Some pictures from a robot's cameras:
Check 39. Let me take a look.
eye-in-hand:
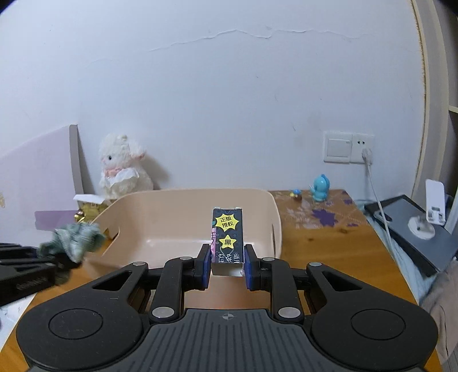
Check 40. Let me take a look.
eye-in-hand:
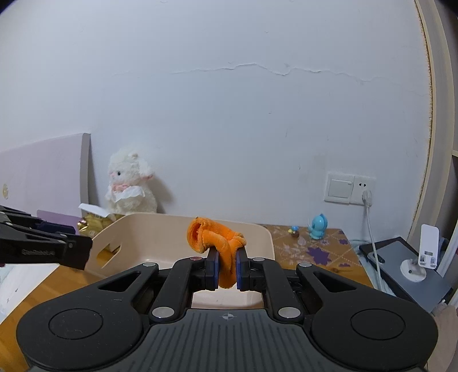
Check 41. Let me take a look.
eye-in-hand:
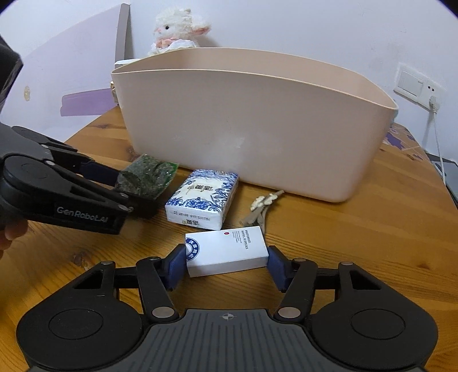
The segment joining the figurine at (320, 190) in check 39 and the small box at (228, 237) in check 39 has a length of 18.4 inches.
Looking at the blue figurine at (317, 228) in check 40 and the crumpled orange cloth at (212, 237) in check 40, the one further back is the blue figurine.
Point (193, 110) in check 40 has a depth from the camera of 22.2 inches.
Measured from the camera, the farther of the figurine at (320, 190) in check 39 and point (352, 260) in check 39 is the figurine at (320, 190) in check 39.
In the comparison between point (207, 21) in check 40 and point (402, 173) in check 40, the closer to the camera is point (207, 21) in check 40.
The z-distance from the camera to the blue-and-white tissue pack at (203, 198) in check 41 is 6.7 inches.
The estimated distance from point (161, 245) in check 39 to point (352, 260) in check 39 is 15.3 inches.
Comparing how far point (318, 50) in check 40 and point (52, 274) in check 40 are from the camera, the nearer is point (52, 274) in check 40.
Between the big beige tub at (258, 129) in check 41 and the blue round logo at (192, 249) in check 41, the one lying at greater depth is the big beige tub.
